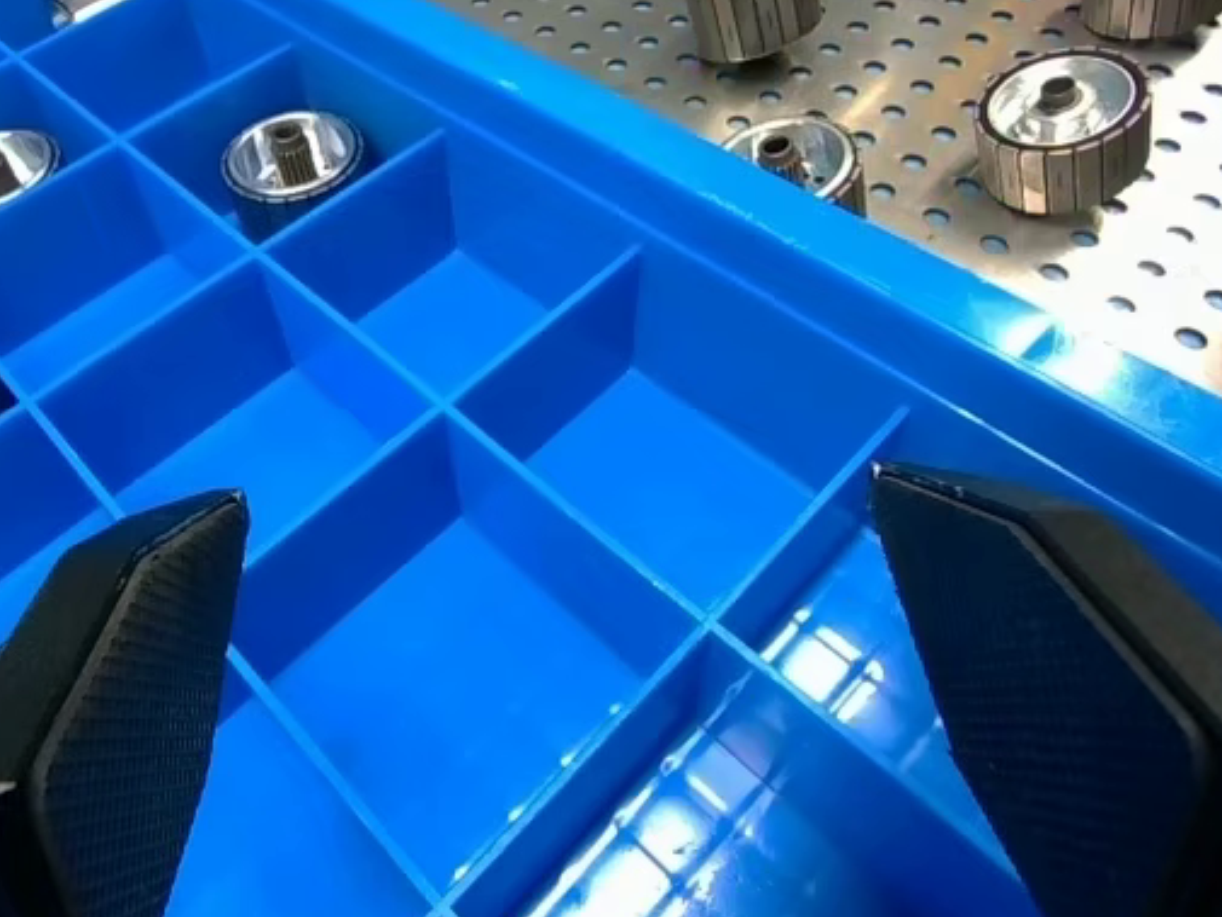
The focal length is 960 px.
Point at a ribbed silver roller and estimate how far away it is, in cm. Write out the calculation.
Pixel: (1063, 122)
Endpoints: (1063, 52), (1063, 211)
Span in pixels = 211 − 52 = 159 px
Physical span ≈ 4.1 cm
Depth = focal length × physical span ÷ span in pixels = 960 × 4.1 ÷ 159 = 24.8 cm
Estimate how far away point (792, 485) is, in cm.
18.5
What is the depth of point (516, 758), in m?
0.163
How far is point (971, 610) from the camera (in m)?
0.085
